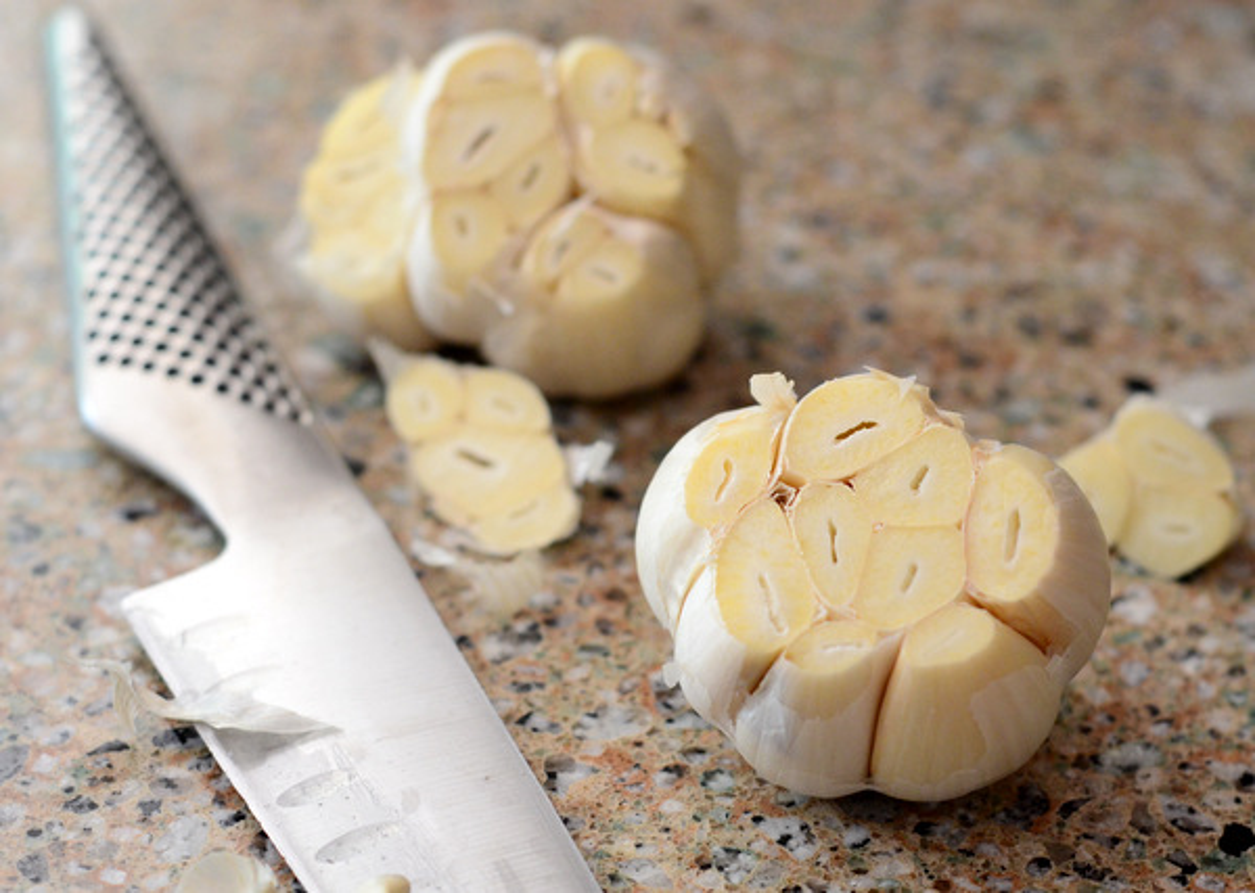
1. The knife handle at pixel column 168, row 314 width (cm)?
2.7cm
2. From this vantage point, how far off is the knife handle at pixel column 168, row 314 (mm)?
377mm
